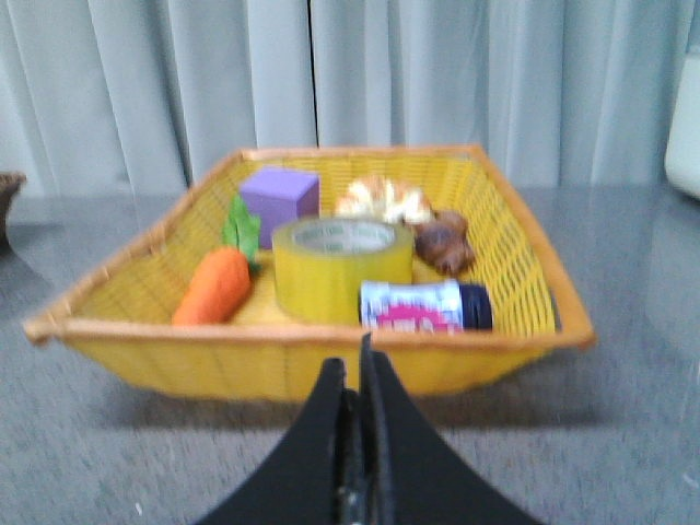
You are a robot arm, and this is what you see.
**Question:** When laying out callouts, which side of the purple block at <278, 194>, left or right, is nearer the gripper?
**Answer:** Right

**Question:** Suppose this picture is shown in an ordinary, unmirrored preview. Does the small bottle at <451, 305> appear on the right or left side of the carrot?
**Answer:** Right

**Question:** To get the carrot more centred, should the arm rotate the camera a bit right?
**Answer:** No

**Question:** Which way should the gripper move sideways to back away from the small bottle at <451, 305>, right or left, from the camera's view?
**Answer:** Left

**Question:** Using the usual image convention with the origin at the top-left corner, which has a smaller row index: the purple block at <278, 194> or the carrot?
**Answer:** The purple block

